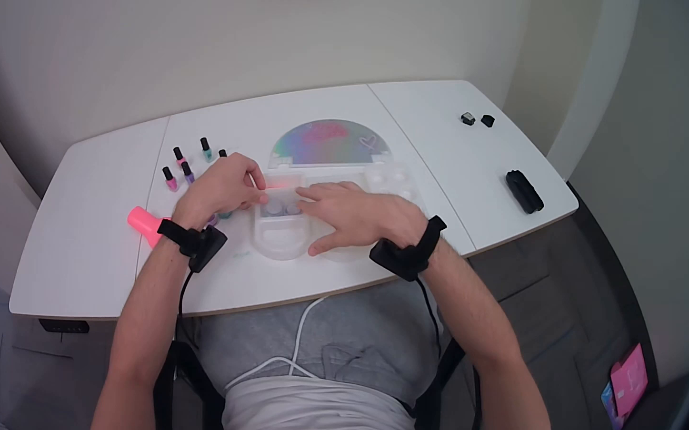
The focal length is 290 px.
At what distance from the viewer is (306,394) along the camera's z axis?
35.3cm

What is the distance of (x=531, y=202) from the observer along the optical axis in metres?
0.54

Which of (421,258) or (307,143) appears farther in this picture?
(307,143)

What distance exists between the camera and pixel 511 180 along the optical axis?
1.915 feet

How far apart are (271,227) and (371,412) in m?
0.33

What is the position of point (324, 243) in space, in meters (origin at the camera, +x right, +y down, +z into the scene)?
(-0.027, 0.040, 0.400)

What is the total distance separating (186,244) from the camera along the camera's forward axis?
0.33 meters

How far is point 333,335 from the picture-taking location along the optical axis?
1.461 feet

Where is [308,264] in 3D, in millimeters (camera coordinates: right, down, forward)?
(-55, 78, 459)

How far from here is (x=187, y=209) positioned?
13.36 inches

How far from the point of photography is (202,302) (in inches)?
16.81

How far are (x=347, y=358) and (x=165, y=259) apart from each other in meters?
0.30

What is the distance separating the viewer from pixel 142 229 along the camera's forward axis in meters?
0.43

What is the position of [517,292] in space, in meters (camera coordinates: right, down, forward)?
(0.854, 0.382, 1.220)

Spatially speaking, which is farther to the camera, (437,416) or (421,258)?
(437,416)

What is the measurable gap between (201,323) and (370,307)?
0.32m

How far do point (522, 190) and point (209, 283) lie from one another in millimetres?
651

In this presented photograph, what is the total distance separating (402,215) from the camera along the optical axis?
0.34m

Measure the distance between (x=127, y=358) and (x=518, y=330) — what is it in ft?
4.17

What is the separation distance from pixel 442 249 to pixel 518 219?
32.1 cm
